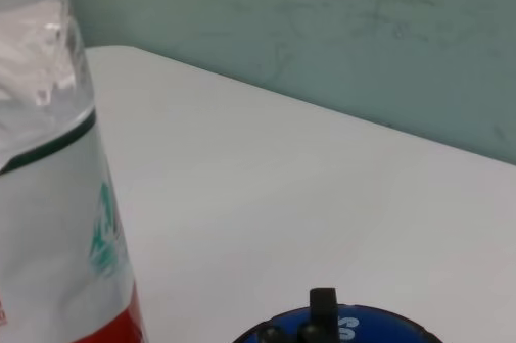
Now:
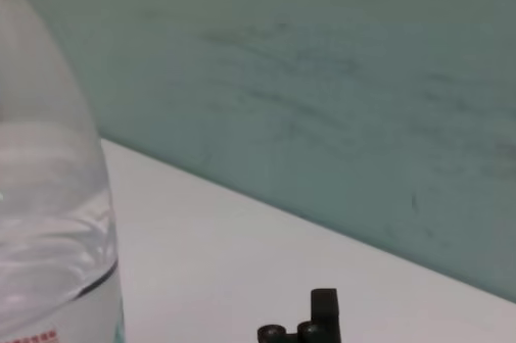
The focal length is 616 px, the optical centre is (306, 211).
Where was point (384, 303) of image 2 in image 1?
[494, 218]
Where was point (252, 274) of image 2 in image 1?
[329, 190]
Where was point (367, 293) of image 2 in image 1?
[471, 207]
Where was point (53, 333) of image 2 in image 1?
out of view
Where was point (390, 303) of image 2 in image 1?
[502, 218]
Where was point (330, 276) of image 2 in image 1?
[424, 189]
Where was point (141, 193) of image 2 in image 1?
[206, 112]
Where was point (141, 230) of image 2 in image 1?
[204, 149]
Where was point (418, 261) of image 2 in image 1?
out of view
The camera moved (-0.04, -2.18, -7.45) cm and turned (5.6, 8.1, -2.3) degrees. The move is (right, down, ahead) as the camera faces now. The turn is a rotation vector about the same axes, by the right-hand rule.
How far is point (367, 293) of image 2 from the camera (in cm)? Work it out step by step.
In image 1: (471, 207)
Lens distortion: small
With the camera's turn undone = (471, 207) rotated by (-5.6, -8.1, 2.3) degrees = (380, 272)
Shift in y = 272 - 293 = -21 px
Pixels from centre = 272 - 211 = 61 px
Depth = (focal length * move down - pixels from centre * move ahead) / shift = (616 * (-2.18) - 61 * (-7.45)) / (-21) = (-1342.88 - (-454.45)) / (-21) = -888.43 / (-21) = 42.3 cm
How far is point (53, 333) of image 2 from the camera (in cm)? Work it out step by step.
In image 1: out of view, so can't triangulate
Estimated depth ~ 16.3 cm
